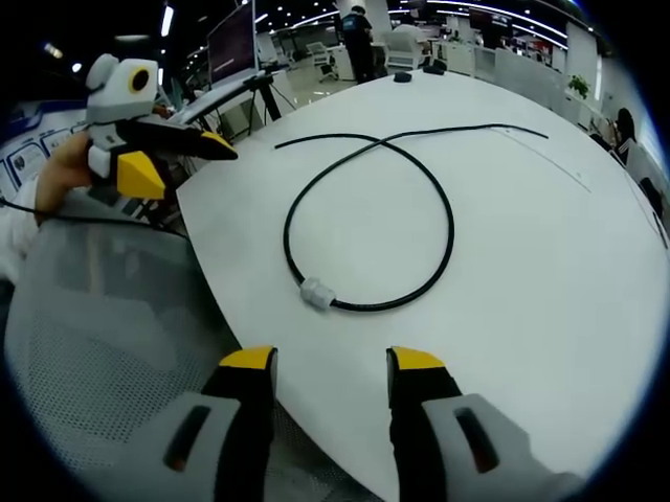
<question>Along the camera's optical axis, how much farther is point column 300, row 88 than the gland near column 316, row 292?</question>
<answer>3267 millimeters</answer>
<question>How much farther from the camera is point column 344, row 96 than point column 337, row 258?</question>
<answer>309 millimeters</answer>
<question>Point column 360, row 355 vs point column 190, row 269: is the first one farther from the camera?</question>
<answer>no</answer>
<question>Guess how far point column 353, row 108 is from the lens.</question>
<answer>460 millimeters</answer>
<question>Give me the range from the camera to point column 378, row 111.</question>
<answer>425 millimeters</answer>
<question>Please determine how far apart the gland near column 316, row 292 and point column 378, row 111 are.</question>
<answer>444 millimeters</answer>
